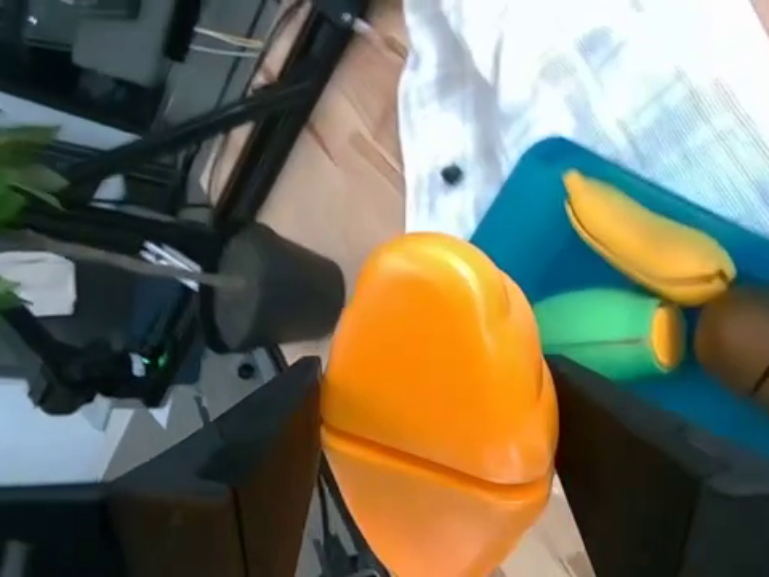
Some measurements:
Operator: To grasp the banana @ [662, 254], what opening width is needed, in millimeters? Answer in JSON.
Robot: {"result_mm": 33}
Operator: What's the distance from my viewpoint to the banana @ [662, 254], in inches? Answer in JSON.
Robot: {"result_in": 9.4}
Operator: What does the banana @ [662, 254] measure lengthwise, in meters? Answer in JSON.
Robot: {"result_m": 0.089}
